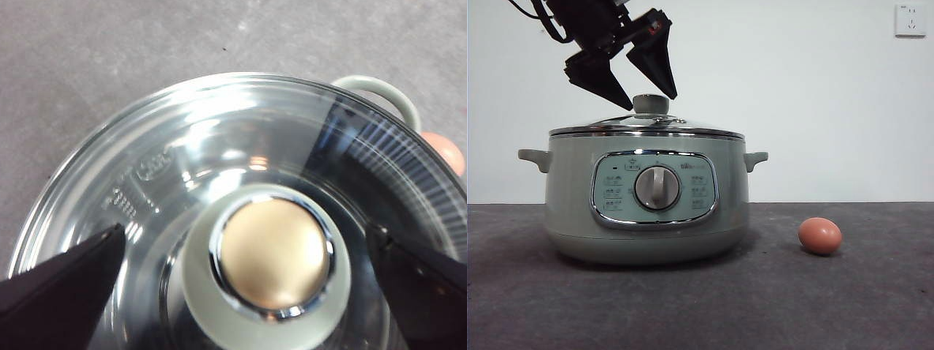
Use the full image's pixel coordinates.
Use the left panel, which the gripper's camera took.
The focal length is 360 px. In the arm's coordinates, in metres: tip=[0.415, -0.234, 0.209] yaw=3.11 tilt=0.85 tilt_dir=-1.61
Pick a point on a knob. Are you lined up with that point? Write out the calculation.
Knob: at (272, 262)
Spot straight below the gripper: (245, 233)
Offset right in the picture ~ 0.010 m
Offset up in the picture ~ -0.011 m
Picture right, in the arm's axes = (cos(yaw), sin(yaw)) = (cos(3.11), sin(3.11)) = (-1.000, 0.032)
Picture up, in the arm's axes = (-sin(yaw), cos(yaw)) = (-0.032, -1.000)
Move = offset right * picture right + offset up * picture up = 0.010 * (-1.000, 0.032) + (-0.011) * (-0.032, -1.000) = (-0.010, 0.011) m
New position = tip + move = (0.415, -0.234) + (-0.010, 0.011) = (0.405, -0.223) m
Distance to move = sqrt((-0.010)**2 + 0.011**2) = 0.015 m
Lined up (within 0.02 m)? 0.015 < 0.02, so yes
